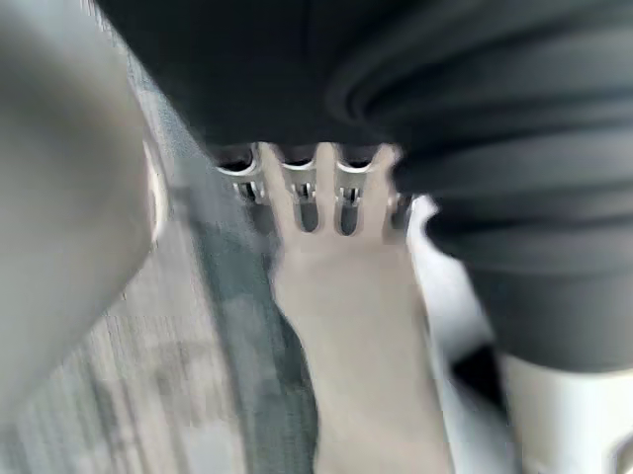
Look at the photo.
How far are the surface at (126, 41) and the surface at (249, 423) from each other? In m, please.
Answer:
approx 0.67m
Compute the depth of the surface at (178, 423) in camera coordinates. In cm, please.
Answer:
About 57cm.
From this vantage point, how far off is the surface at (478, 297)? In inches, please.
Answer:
Roughly 4in from the viewpoint.
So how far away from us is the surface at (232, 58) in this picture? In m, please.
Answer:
It's 0.06m away.
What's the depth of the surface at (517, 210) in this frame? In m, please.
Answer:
Maybe 0.06m.
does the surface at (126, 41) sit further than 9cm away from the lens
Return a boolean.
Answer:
False
